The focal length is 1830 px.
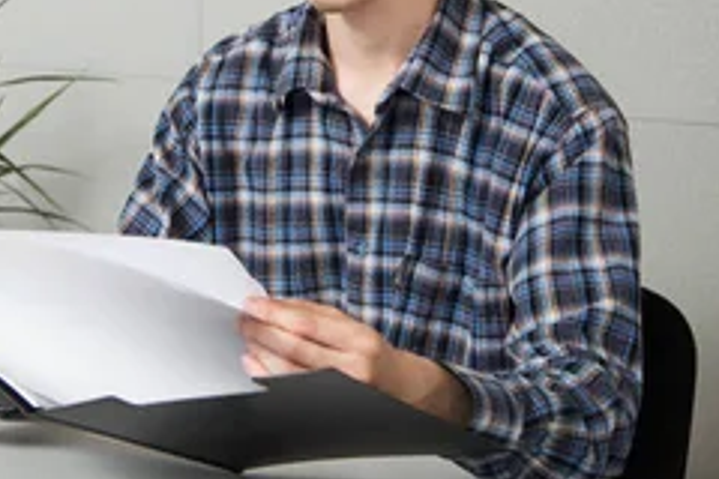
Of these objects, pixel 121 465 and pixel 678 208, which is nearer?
pixel 121 465

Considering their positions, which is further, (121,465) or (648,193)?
(648,193)

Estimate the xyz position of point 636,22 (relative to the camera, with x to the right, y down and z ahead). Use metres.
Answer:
(0.44, -0.35, 3.00)

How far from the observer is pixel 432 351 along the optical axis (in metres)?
2.11

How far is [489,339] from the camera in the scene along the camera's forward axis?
2073mm

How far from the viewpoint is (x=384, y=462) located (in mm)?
1766

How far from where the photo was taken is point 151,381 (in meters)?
1.48

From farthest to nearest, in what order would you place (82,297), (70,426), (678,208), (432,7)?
1. (678,208)
2. (432,7)
3. (70,426)
4. (82,297)

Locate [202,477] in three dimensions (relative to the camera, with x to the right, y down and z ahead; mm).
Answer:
(-146, 220, 1700)

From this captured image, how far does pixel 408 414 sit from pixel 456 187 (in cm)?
67

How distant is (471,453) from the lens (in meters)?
1.59

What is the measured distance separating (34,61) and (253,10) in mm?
490

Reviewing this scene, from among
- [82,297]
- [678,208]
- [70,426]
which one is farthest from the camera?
[678,208]

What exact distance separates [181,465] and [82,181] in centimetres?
184

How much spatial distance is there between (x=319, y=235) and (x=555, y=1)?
105 centimetres

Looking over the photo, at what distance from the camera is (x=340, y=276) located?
2.16m

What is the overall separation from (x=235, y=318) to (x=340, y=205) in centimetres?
68

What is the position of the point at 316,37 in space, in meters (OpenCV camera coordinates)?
(-0.05, -0.24, 2.17)

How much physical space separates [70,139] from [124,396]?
205 cm

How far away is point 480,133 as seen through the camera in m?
2.08

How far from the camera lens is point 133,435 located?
1617 millimetres

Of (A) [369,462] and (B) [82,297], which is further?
(A) [369,462]

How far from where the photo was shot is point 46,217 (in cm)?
345
